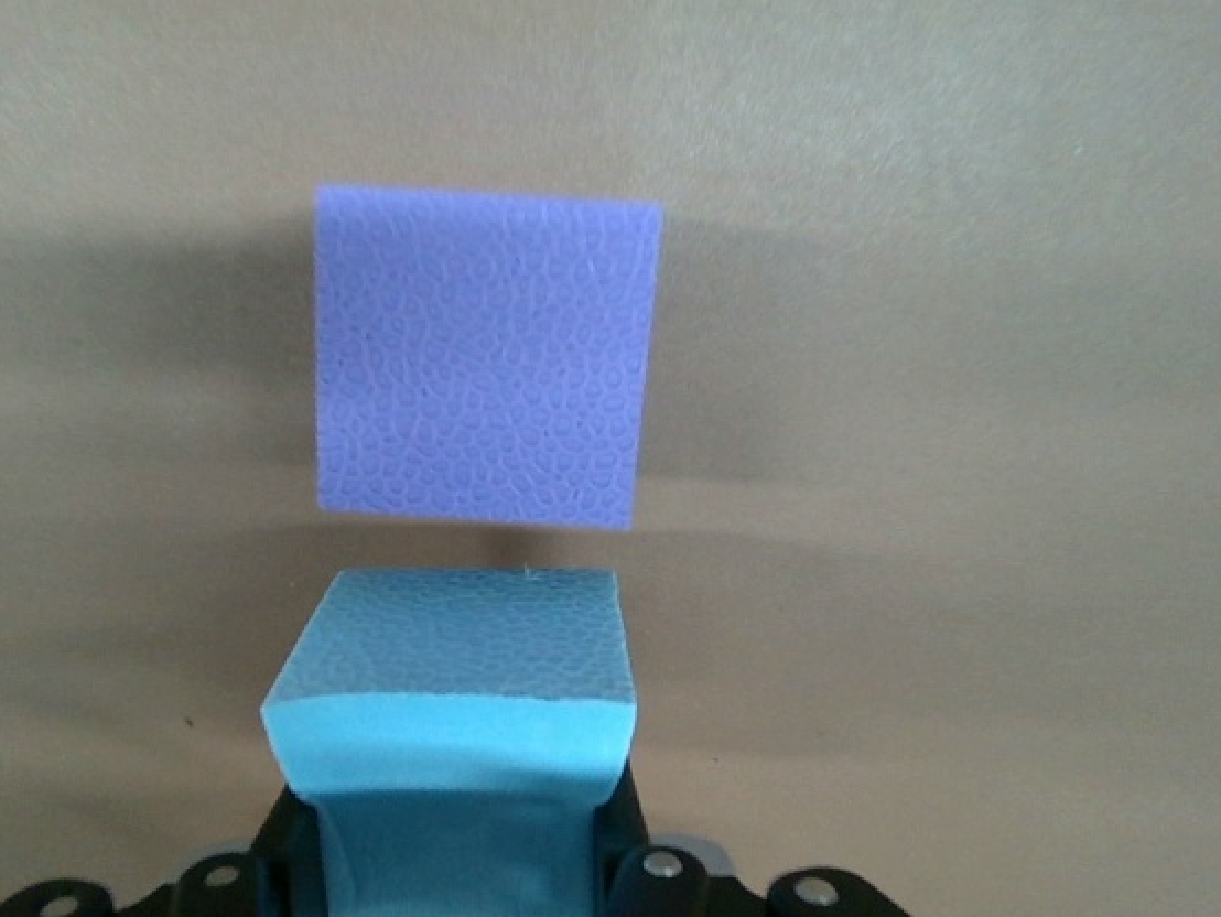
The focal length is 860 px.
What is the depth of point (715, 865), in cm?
25.0
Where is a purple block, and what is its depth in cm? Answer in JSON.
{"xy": [483, 322], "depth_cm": 14.7}
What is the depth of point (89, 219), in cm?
20.0
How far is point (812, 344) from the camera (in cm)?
20.3
